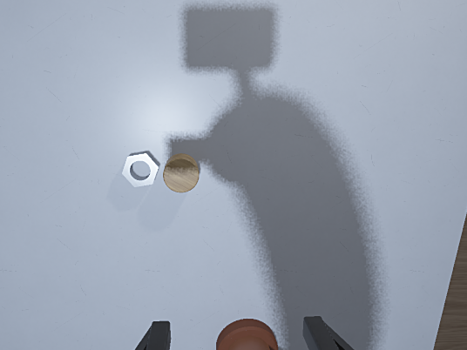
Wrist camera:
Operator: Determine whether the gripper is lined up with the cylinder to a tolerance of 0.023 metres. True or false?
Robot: False
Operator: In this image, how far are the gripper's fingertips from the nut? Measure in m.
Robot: 0.301 metres
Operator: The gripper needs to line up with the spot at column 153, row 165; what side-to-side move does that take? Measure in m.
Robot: 0.071 metres left
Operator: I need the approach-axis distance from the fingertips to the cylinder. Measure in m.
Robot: 0.267 metres
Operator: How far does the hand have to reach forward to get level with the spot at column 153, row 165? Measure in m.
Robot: 0.278 metres
